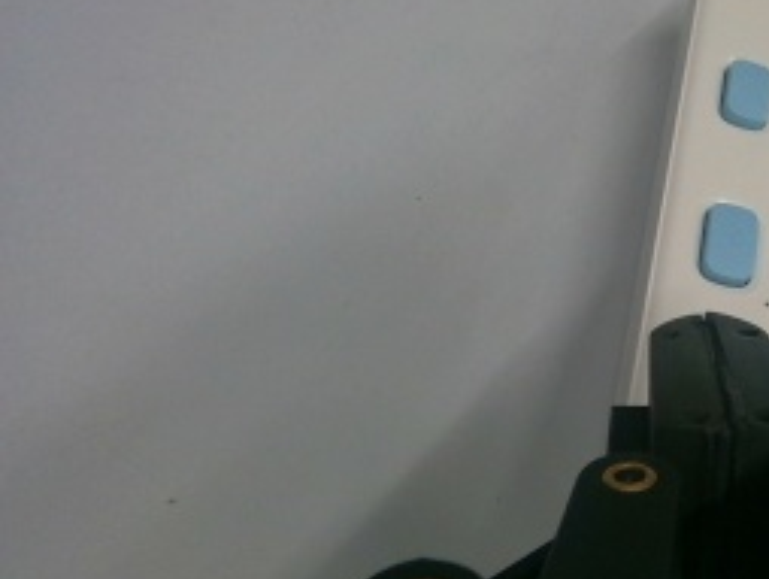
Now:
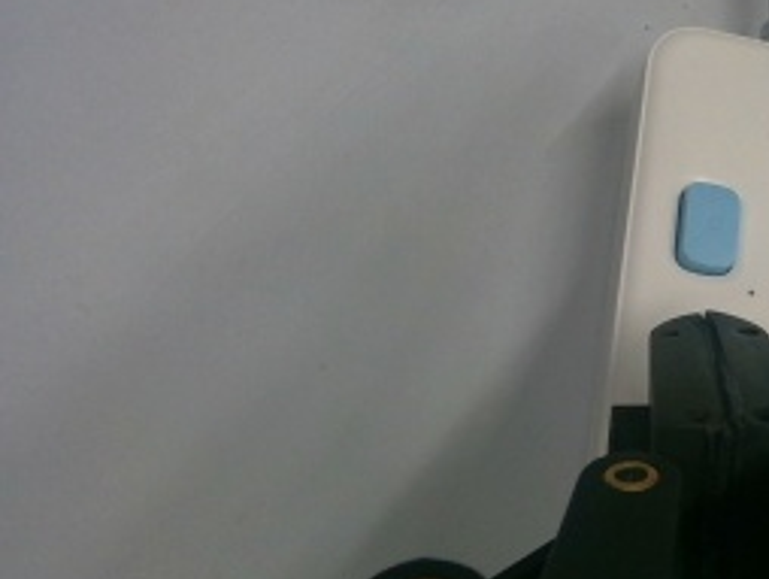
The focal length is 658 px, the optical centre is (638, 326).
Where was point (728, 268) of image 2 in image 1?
[763, 126]
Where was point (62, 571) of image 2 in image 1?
[200, 329]
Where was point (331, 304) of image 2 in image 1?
[425, 154]
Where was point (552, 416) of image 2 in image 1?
[605, 257]
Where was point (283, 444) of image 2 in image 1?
[381, 254]
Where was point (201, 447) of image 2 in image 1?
[314, 249]
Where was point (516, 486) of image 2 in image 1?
[573, 307]
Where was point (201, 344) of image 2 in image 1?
[318, 172]
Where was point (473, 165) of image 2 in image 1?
[547, 62]
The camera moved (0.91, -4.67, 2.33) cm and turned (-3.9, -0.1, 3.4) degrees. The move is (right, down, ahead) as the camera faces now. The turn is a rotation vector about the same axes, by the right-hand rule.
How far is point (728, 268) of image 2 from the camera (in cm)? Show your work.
Match in image 1: (763, 126)
Lens distortion: small
With the camera's turn undone = (763, 126) rotated by (3.9, 0.1, -3.4) degrees = (753, 69)
Parallax in y = 69 - 268 = -199 px
Pixels from centre = 69 - 326 = -257 px
Depth = (focal length * move down - pixels from centre * move ahead) / parallax = (658 * (-4.67) - (-257) * 2.33) / (-199) = (-3072.86 - (-598.81)) / (-199) = -2474.05 / (-199) = 12.4 cm
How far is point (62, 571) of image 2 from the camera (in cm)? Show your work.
Match in image 1: (200, 329)
Lens distortion: small
With the camera's turn undone = (200, 329) rotated by (3.9, 0.1, -3.4) degrees = (201, 310)
Parallax in y = 310 - 571 = -261 px
Pixels from centre = 310 - 326 = -16 px
Depth = (focal length * move down - pixels from centre * move ahead) / parallax = (658 * (-4.67) - (-16) * 2.33) / (-261) = (-3072.86 - (-37.28)) / (-261) = -3035.58 / (-261) = 11.6 cm
